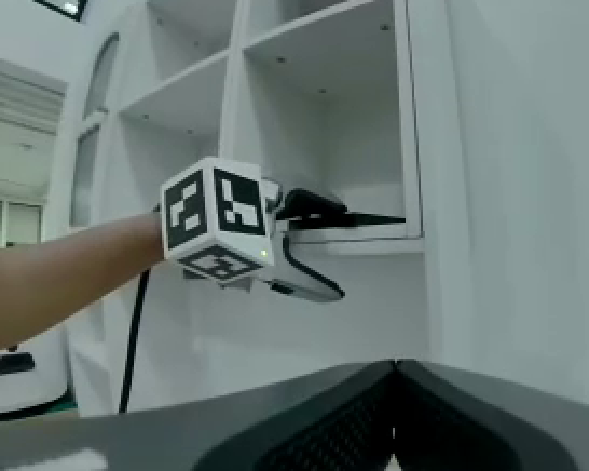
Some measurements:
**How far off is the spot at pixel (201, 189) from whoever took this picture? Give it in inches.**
9.6 in

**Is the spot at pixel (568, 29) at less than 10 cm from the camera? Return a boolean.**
false

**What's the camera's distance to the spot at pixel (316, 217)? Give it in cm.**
39.2 cm

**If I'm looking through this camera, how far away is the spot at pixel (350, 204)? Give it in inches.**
24.6 in

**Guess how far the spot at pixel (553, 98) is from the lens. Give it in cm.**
39.4 cm

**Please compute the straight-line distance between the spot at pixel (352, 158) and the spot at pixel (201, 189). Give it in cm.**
43.5 cm

